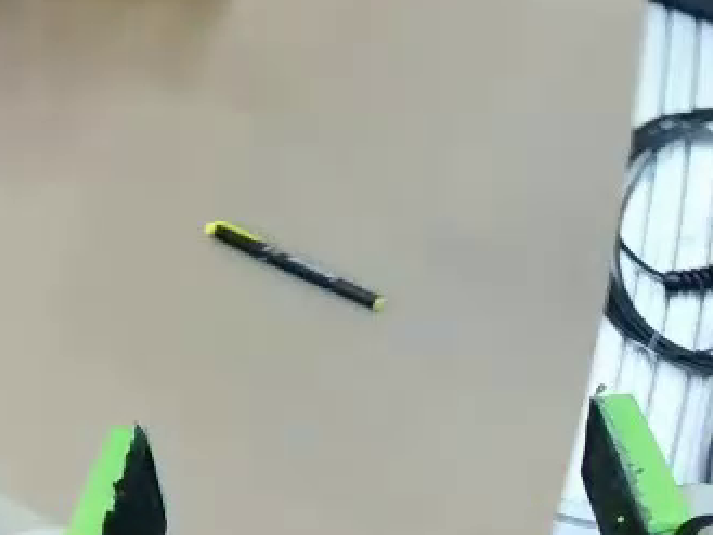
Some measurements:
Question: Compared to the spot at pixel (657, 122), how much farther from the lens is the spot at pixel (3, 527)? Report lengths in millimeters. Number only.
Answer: 768

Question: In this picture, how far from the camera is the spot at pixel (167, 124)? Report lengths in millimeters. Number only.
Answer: 577

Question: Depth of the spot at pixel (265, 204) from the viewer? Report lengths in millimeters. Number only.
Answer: 548

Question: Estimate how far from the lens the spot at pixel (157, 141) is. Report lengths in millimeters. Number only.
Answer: 576

